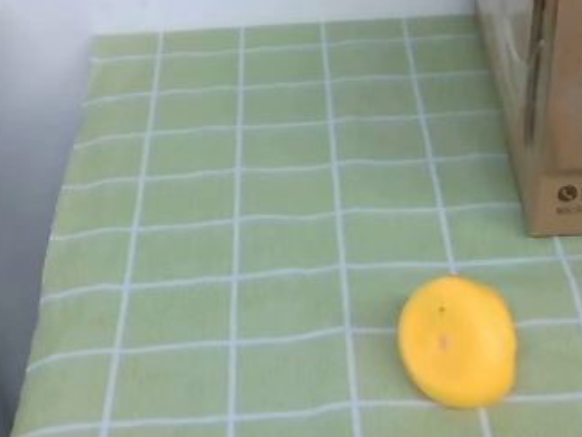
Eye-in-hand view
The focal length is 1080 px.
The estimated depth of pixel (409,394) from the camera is 43.0 centimeters.
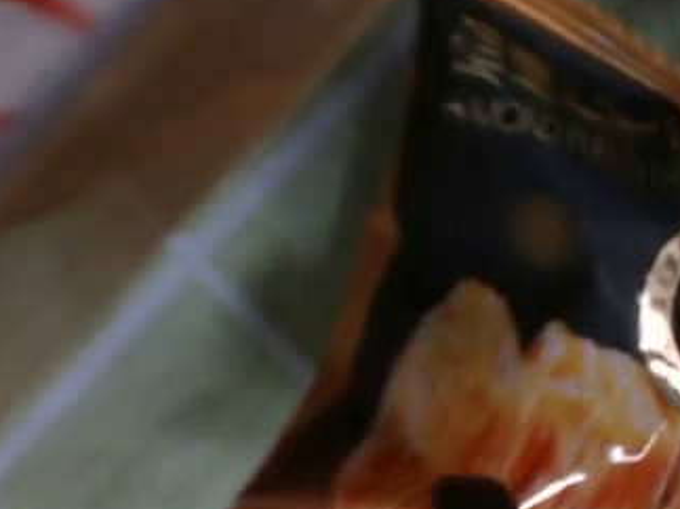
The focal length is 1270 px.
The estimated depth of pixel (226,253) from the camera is 17.2 centimeters.
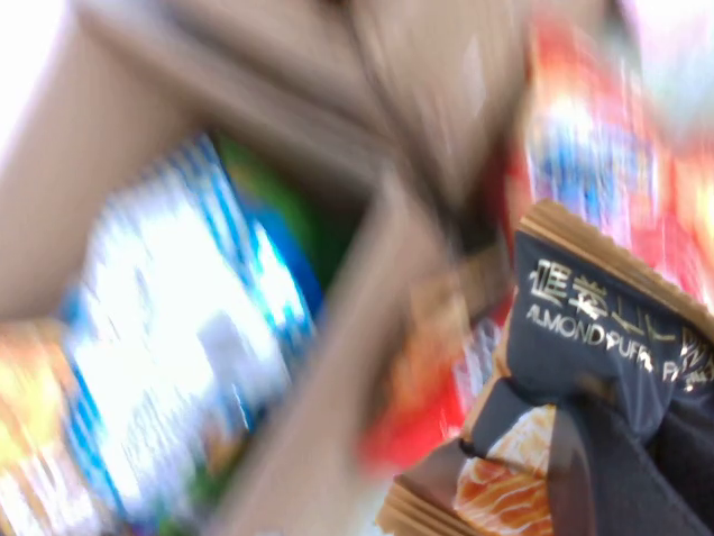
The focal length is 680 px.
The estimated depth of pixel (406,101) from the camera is 32.9 centimeters.
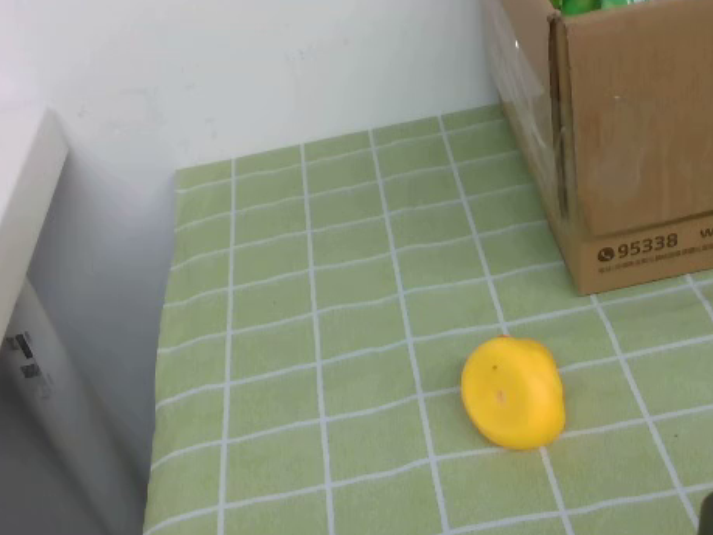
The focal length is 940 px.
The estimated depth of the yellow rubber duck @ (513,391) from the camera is 41.4 centimeters.
